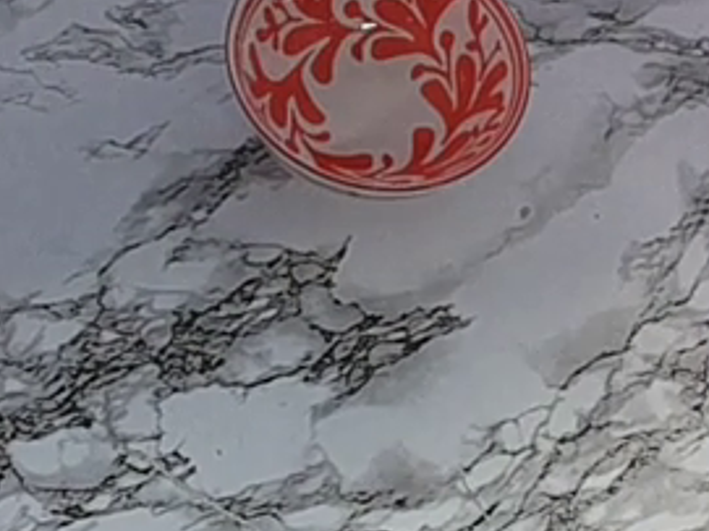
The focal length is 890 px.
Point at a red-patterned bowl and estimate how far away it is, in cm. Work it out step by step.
Position in the image: (378, 56)
Opposite edges: (228, 65), (527, 65)
Span in the image = 527 − 228 = 299 px
Actual span ≈ 11.3 cm
Distance = focal length × actual span ÷ span in the image = 890 × 11.3 ÷ 299 = 33.6 cm
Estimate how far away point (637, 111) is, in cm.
41.7
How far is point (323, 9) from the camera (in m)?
0.357
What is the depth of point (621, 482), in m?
0.340
